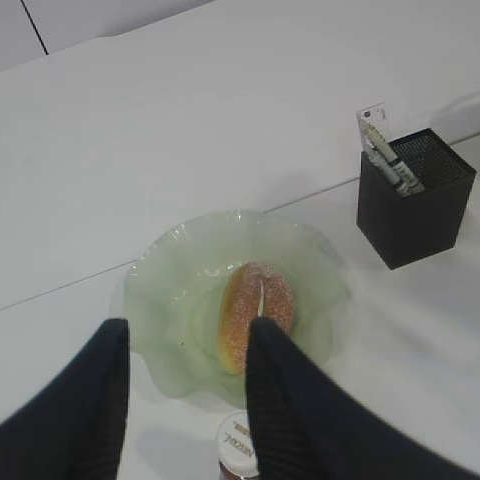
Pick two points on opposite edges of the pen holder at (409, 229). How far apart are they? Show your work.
True span ≈ 12.9 cm
Edges: (357, 218), (475, 174)
Span in pixels = √((475 − 357)² + (218 − 174)²) = 126 px
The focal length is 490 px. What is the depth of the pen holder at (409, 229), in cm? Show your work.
Depth = focal length × true span ÷ span in pixels = 490 × 12.9 ÷ 126 = 50.2 cm
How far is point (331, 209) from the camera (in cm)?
58.3
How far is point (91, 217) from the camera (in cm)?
66.9
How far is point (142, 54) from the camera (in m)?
0.930
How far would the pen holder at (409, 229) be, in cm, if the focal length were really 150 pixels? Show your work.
Depth = focal length × true span ÷ span in pixels = 150 × 12.9 ÷ 126 = 15.4 cm
